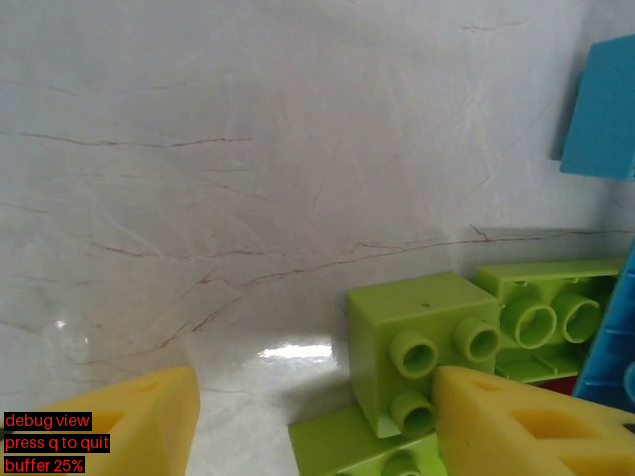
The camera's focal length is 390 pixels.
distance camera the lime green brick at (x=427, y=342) 8.3 cm.
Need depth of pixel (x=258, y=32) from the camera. 8.0 cm.
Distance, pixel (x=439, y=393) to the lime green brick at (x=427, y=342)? 1.5 cm.
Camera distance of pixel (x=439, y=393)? 8.9 cm.
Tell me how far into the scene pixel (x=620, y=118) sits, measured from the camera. 8.6 cm.
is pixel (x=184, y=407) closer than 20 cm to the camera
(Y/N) Y.
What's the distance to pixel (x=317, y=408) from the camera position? 10.9 cm.
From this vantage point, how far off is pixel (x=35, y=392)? 8.8 cm.
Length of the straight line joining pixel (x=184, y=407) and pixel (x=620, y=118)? 11.5 cm.
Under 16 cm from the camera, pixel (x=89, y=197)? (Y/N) Y.
